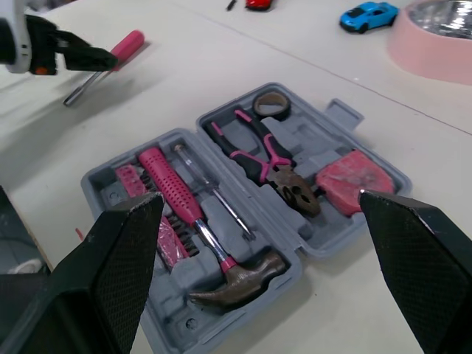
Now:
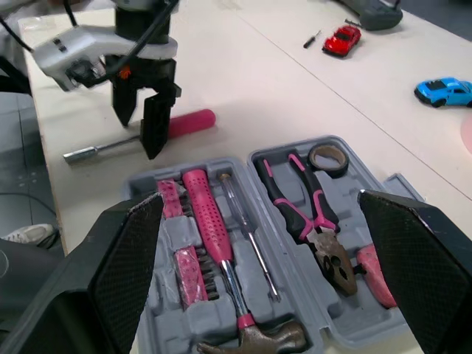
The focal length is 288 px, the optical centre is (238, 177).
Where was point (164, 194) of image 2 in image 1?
[124, 179]
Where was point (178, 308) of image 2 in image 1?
[164, 272]
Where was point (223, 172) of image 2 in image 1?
[175, 144]
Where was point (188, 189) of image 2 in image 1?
[147, 168]
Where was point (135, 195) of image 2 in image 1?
[99, 189]
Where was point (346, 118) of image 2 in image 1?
[281, 64]
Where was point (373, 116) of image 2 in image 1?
[306, 56]
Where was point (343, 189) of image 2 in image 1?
[291, 128]
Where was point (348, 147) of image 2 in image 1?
[287, 90]
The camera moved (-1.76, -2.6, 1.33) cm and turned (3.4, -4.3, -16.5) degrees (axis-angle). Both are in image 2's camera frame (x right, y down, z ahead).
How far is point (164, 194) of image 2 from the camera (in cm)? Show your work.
Match in image 1: (124, 179)
Lens distortion: small
With the camera's turn undone = (124, 179) rotated by (-3.4, 4.3, 16.5) degrees = (150, 167)
Disparity in y = 167 - 194 = -27 px
Pixels from centre = 167 - 177 = -10 px
Depth = (focal length * move down - pixels from centre * move ahead) / disparity = (288 * (-2.6) - (-10) * 1.33) / (-27) = (-748.8 - (-13.3)) / (-27) = -735.5 / (-27) = 27.2 cm
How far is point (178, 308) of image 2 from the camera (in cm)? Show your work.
Match in image 1: (164, 272)
Lens distortion: small
With the camera's turn undone = (164, 272) rotated by (-3.4, 4.3, 16.5) degrees = (159, 267)
Disparity in y = 267 - 308 = -41 px
Pixels from centre = 267 - 177 = 90 px
Depth = (focal length * move down - pixels from centre * move ahead) / disparity = (288 * (-2.6) - 90 * 1.33) / (-41) = (-748.8 - 119.7) / (-41) = -868.5 / (-41) = 21.2 cm
